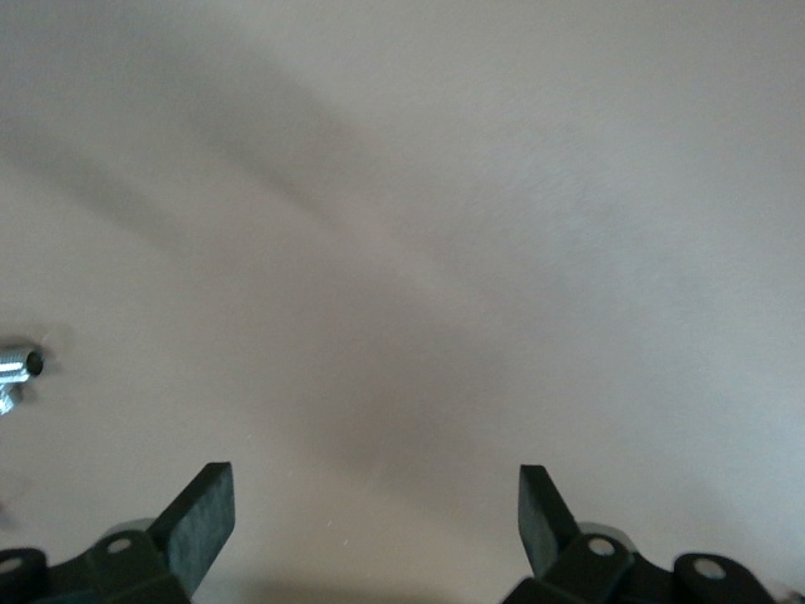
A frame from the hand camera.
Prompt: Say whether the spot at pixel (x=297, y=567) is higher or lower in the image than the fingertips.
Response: lower

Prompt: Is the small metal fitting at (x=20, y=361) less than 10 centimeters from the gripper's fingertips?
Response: no

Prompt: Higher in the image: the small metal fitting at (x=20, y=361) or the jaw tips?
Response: the small metal fitting at (x=20, y=361)

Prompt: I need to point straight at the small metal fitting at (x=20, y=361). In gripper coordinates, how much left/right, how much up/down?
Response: left by 19.8 centimeters, then up by 2.4 centimeters

